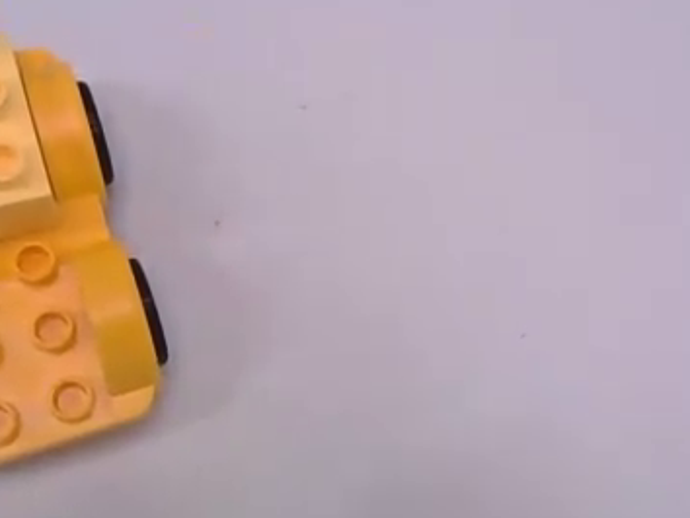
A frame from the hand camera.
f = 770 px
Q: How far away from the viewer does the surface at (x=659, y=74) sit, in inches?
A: 10.1 in
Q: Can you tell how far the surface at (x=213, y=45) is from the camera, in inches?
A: 8.7 in
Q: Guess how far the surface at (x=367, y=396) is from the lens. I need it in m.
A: 0.199 m
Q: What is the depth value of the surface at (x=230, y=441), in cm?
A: 18.8 cm
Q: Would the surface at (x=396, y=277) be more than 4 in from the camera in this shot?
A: Yes
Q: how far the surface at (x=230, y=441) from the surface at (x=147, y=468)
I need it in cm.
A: 2.1 cm
